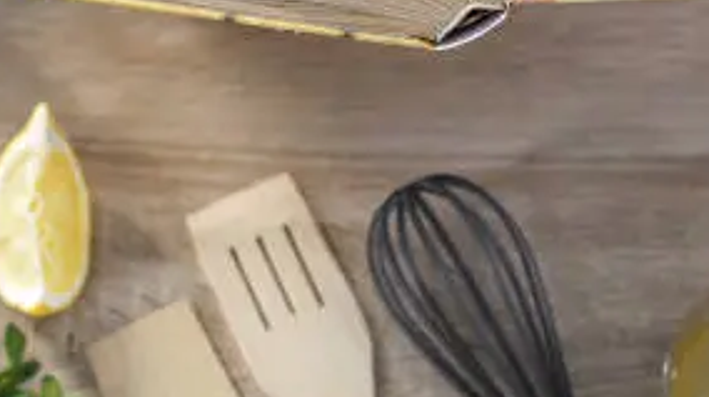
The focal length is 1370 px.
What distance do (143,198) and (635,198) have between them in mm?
294

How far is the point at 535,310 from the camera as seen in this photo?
797 mm

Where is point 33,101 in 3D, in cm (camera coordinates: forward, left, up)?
(86, 19, 6)

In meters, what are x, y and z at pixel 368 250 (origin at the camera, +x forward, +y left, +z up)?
(0.81, -0.01, -0.03)

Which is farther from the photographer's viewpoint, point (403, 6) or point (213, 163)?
point (213, 163)

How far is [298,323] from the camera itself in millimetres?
804

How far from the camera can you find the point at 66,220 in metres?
0.81

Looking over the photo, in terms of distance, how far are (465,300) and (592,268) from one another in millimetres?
78

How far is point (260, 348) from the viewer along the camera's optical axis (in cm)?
80

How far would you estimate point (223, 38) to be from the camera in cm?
87

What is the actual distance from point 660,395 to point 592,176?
14cm

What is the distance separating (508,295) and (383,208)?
0.09 metres

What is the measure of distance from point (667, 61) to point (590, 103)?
0.19ft

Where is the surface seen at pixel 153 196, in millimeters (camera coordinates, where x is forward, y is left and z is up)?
(836, 119, 2)

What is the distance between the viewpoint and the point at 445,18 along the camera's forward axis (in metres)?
0.71

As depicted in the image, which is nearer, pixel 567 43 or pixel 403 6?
pixel 403 6

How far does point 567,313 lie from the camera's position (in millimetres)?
798

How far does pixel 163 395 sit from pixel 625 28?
14.0 inches

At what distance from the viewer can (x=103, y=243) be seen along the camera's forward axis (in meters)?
0.83

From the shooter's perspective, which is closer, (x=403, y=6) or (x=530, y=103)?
(x=403, y=6)

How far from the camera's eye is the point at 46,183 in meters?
0.81
